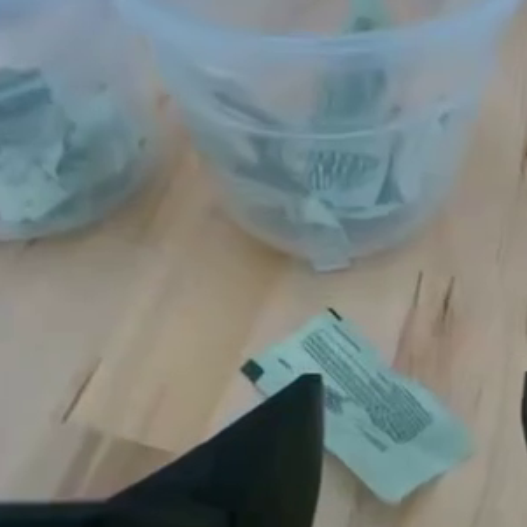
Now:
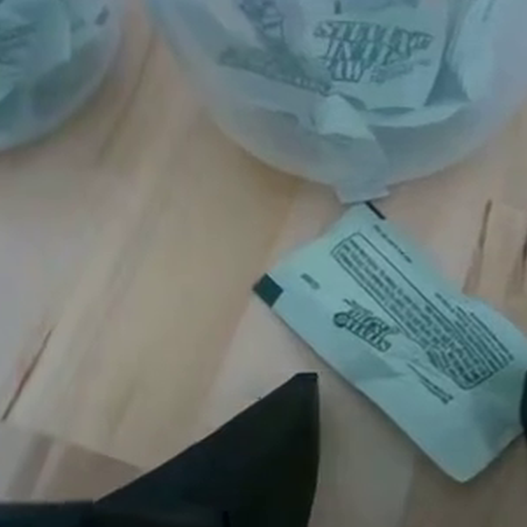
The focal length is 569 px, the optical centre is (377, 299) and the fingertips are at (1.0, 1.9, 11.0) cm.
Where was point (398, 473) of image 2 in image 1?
[343, 510]
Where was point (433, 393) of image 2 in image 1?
[374, 444]
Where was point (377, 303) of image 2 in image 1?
[334, 381]
